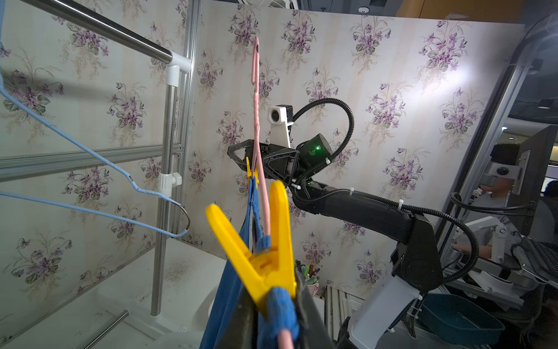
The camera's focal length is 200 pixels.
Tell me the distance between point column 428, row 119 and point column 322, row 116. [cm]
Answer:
They're about 33.6 cm apart.
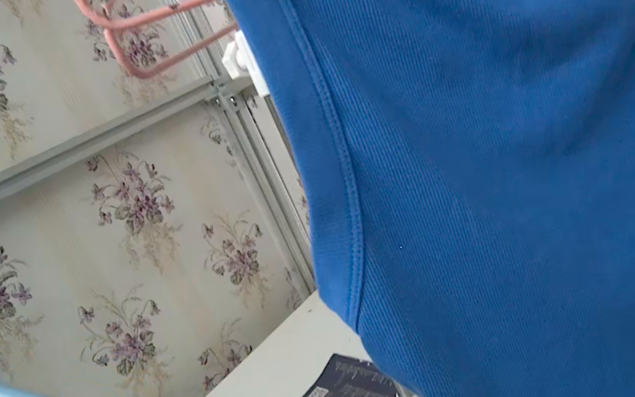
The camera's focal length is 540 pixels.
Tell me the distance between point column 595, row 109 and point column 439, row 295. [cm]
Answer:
They're about 12.1 cm apart.
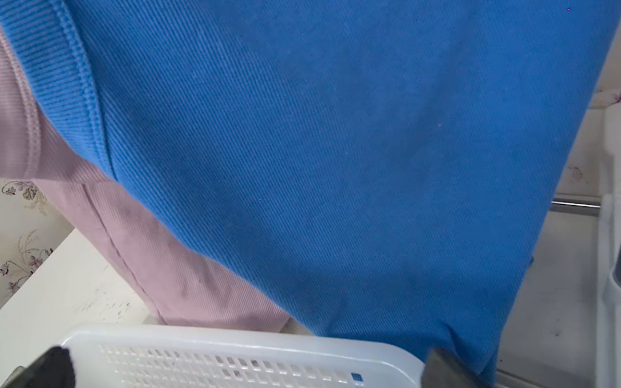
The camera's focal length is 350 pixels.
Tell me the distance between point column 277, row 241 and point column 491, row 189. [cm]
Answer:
They're about 13.5 cm apart.
